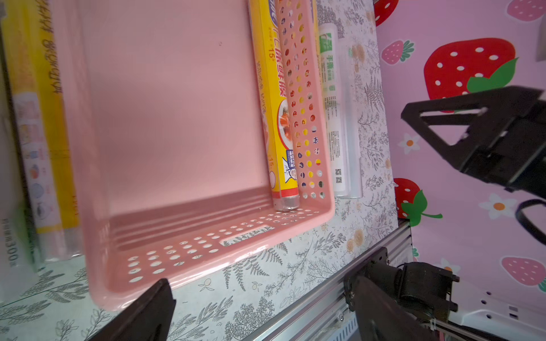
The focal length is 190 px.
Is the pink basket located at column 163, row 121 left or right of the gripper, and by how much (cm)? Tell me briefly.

11.8 cm to the left.

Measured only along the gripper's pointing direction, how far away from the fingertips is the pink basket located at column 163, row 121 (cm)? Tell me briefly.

15.9 cm along the approach axis.

